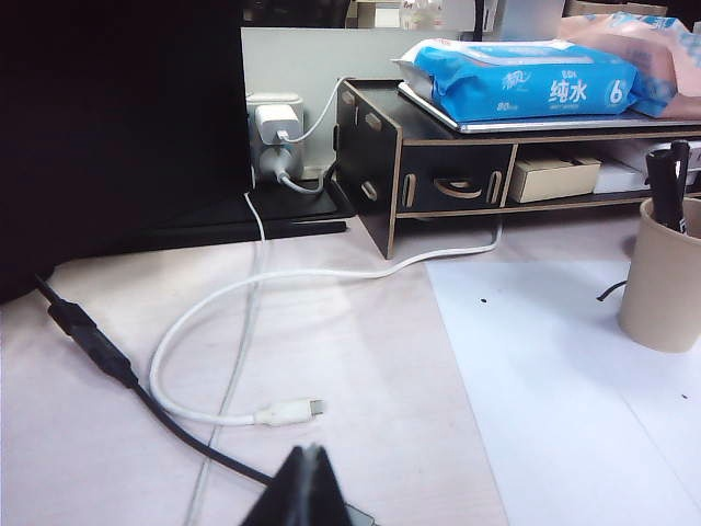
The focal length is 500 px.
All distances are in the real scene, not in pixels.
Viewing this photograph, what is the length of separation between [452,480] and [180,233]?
0.33 m

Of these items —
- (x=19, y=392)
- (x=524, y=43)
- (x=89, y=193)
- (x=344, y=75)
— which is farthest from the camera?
(x=344, y=75)

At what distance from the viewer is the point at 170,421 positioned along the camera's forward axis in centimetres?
28.1

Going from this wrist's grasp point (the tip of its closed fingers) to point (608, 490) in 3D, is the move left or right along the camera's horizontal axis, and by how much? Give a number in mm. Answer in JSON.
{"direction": "right", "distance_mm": 139}

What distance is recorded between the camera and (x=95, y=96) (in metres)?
0.31

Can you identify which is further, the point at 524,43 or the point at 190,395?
the point at 524,43

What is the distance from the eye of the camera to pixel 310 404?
293 mm

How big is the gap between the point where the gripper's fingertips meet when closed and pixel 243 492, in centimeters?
18.0

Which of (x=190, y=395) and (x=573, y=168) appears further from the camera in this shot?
(x=573, y=168)

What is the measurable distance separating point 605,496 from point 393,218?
257mm

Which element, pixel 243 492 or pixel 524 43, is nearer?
pixel 243 492

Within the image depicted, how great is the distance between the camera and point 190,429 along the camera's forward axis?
28.2cm

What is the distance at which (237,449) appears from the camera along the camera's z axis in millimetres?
272

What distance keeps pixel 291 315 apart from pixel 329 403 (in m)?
0.09

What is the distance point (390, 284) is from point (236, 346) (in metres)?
0.14

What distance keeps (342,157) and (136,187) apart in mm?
252

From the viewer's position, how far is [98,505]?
0.791 ft

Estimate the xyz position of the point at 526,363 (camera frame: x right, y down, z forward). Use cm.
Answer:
(11.4, 6.8, 34.2)

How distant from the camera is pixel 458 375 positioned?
32.9 centimetres

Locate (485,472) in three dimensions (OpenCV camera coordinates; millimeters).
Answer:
(67, 111, 266)

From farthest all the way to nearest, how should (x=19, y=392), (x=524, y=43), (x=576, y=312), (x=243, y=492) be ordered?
(x=524, y=43)
(x=576, y=312)
(x=19, y=392)
(x=243, y=492)

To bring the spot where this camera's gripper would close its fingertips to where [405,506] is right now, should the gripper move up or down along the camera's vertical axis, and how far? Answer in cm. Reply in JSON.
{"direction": "down", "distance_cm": 8.2}

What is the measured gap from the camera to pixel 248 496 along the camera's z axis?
24.8cm

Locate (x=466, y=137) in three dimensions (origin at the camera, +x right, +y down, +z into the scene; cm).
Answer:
(8.9, -10.6, 41.5)

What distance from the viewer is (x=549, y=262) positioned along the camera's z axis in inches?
18.25

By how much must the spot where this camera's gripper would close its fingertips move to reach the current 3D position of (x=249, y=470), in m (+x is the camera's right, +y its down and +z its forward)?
(-0.047, 0.068, 0.161)

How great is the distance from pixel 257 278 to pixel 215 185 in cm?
9.0
